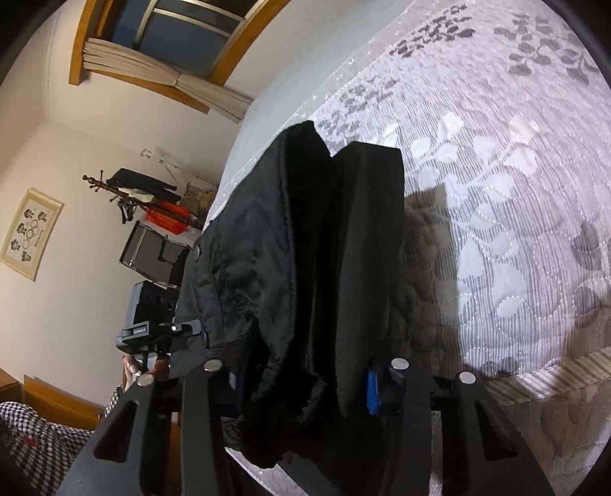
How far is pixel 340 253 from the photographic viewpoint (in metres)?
0.10

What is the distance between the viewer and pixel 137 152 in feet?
6.92

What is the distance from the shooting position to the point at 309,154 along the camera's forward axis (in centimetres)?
11.0

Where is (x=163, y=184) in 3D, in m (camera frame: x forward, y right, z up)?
(1.867, -1.351, 0.729)

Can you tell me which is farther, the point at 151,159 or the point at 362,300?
the point at 151,159

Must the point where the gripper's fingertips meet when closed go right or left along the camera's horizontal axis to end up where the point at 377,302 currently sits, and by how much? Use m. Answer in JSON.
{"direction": "right", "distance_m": 0.028}

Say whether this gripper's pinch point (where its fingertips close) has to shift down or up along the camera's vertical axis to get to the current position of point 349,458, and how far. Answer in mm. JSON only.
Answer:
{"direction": "down", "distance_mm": 55}

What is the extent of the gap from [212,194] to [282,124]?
87.70 inches

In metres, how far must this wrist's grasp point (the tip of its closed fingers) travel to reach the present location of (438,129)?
0.18

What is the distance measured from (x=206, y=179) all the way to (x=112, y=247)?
59.82 inches

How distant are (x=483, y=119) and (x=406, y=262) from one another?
5.06 inches

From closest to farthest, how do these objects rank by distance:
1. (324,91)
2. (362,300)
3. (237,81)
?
(362,300) → (324,91) → (237,81)

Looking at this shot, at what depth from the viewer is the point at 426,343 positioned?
4.77 inches

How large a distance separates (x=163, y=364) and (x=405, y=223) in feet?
1.15

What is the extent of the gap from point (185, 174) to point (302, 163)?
297.6 centimetres

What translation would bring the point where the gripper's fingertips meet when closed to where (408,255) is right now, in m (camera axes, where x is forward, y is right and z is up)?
(0.019, 0.069, 0.040)

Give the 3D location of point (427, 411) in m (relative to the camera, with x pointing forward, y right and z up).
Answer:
(0.051, 0.035, -0.044)

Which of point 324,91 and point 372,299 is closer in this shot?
point 372,299

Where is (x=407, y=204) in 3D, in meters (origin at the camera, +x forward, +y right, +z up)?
(0.159, 0.076, 0.042)

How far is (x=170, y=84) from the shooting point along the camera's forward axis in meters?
1.41

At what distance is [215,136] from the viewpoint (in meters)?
2.21

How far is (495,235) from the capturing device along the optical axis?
98mm

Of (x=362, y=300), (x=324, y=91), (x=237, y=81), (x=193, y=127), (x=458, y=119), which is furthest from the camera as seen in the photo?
(x=193, y=127)

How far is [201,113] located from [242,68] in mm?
697

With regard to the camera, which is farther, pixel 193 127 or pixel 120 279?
pixel 193 127

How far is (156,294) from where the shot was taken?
1.069 feet

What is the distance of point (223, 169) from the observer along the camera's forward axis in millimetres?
2665
